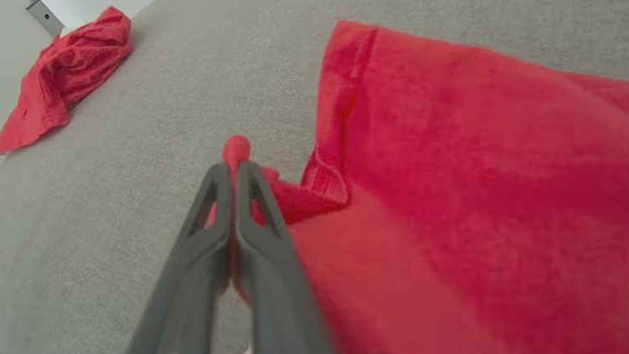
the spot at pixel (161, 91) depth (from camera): 34.2 centimetres
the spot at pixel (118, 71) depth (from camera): 42.6 centimetres
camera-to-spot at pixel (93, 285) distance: 24.8 centimetres
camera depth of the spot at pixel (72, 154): 35.4 centimetres
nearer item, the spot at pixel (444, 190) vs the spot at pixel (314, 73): The spot at pixel (444, 190)
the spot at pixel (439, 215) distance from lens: 15.6 centimetres
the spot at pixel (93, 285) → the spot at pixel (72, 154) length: 16.3 centimetres
